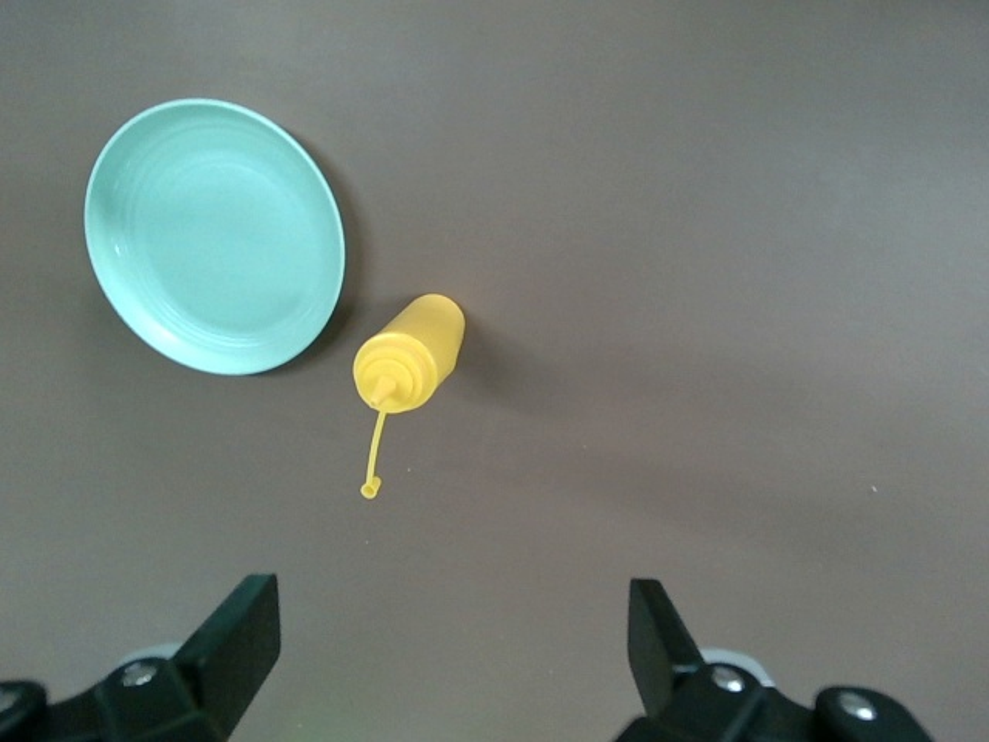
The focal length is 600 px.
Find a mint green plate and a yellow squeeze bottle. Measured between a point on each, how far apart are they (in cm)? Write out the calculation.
Mint green plate: at (214, 232), depth ≈ 45.7 cm
Yellow squeeze bottle: at (399, 367), depth ≈ 31.7 cm
Difference in the image plane ≈ 19.7 cm
Depth difference = 45.7 - 31.7 = 14.0 cm
Total distance = √(difference in the image plane² + depth difference²) = √(19.7² + 14.0²) = 24.2 cm
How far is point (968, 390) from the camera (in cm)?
45.0
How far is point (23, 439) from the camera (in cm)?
53.1
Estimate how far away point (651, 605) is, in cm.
13.1
